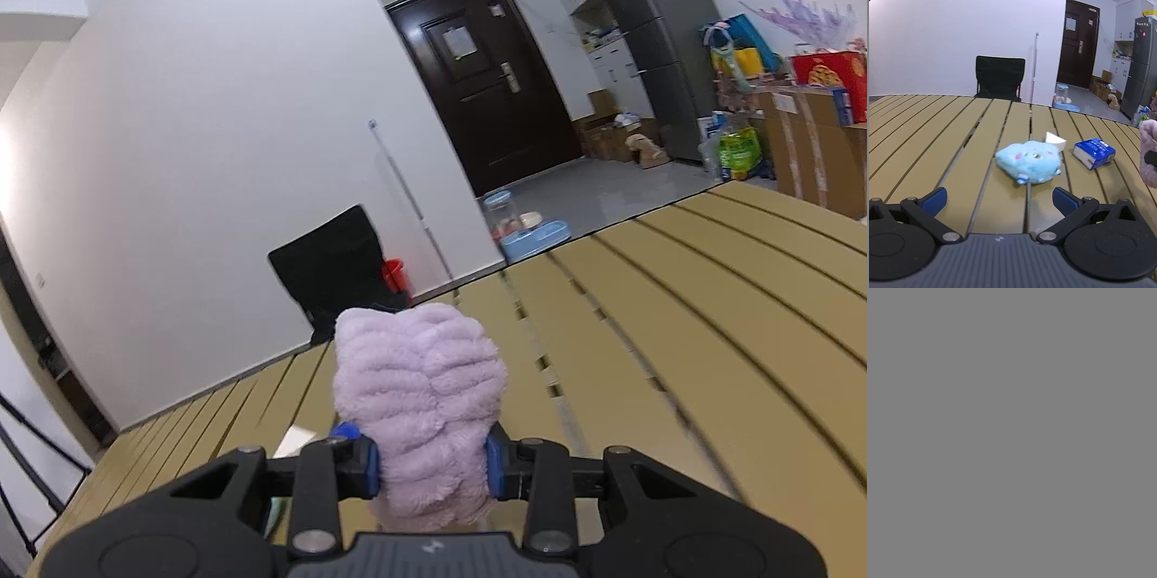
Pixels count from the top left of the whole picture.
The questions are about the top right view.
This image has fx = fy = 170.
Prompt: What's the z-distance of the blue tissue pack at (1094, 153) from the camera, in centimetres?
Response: about 24.9 centimeters

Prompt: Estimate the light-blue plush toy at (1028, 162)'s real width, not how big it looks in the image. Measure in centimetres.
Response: about 8.3 centimeters

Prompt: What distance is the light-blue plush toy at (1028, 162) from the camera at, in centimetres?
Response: about 20.1 centimeters

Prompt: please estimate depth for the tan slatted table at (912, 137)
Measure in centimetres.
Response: about 30.2 centimeters

